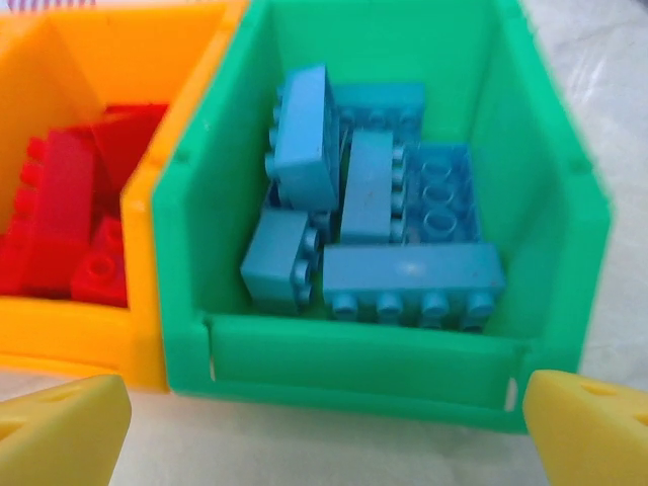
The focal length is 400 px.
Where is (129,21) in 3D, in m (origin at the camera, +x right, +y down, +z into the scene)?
(-0.099, -0.116, 0.204)

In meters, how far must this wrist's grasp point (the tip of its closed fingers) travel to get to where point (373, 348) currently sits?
0.028

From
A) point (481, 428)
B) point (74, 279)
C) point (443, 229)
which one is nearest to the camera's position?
point (481, 428)

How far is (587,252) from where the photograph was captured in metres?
0.099

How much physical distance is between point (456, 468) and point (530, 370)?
0.162 ft

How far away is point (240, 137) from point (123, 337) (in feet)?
0.274

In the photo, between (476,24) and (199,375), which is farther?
(476,24)

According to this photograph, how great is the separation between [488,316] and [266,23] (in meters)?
0.161

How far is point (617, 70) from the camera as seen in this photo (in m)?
0.256

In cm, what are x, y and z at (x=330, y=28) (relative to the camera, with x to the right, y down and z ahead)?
(0.6, -10.7, 19.6)

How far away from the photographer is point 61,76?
0.708 ft

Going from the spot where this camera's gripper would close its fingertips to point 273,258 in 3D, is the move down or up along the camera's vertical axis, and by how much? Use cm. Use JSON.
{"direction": "up", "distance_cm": 3.0}

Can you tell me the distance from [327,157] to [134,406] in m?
0.126

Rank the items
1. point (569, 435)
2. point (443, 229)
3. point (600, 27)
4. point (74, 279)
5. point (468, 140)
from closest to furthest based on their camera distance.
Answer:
point (569, 435)
point (74, 279)
point (443, 229)
point (468, 140)
point (600, 27)

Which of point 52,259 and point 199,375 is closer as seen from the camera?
point 199,375

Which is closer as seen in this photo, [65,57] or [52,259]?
[52,259]

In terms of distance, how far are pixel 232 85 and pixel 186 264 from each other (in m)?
0.071

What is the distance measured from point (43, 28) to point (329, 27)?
149 mm

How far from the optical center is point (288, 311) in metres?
0.162

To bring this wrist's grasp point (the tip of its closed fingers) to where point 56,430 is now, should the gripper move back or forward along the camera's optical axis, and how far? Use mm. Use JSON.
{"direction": "back", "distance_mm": 23}

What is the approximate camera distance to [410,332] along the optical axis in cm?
11.7

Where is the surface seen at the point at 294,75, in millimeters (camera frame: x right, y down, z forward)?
(-12, -79, 185)

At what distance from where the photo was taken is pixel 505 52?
0.499 feet

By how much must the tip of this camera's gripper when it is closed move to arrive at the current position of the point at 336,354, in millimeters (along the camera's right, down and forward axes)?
(4, -2, 26)

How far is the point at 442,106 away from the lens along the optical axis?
0.211m

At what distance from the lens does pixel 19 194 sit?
167mm

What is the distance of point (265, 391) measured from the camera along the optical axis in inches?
4.93
